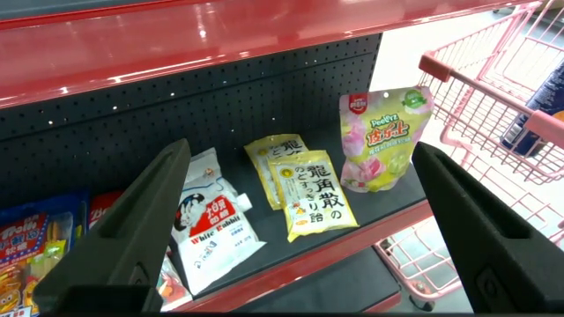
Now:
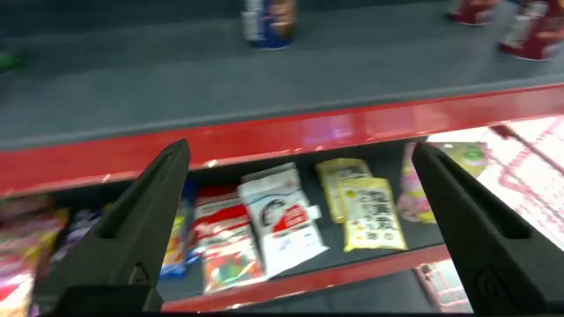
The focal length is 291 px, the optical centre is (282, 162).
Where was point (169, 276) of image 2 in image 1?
out of view
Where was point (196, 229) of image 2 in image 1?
hidden
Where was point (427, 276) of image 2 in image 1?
[388, 250]
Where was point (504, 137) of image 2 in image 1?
[444, 80]
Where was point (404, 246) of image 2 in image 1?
[356, 223]
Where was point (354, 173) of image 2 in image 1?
[288, 149]
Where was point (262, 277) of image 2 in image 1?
[185, 298]
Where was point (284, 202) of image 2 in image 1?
[203, 196]
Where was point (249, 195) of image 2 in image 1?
hidden
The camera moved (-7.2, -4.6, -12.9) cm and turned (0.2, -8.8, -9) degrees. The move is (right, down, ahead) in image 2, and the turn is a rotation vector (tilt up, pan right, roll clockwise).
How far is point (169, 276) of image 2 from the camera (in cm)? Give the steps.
Match in image 1: out of view, so can't triangulate
Depth by eye: about 58.1 cm
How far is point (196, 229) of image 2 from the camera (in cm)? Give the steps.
Match in image 1: hidden, so can't triangulate
Depth by eye: about 63.1 cm
